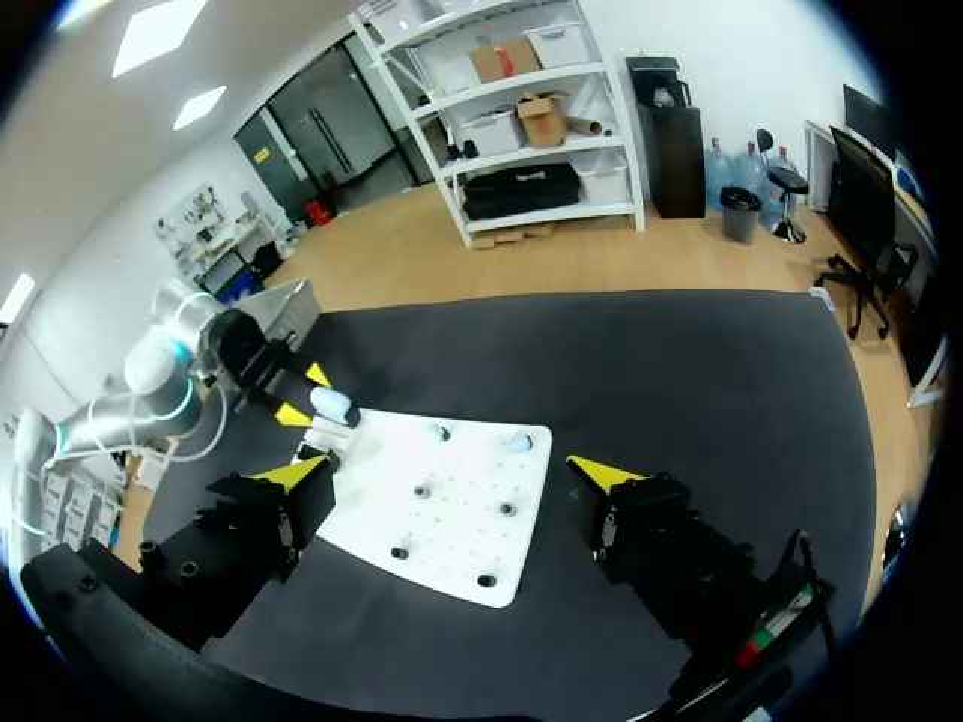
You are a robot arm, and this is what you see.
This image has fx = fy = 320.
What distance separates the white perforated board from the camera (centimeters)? about 25.2 centimeters
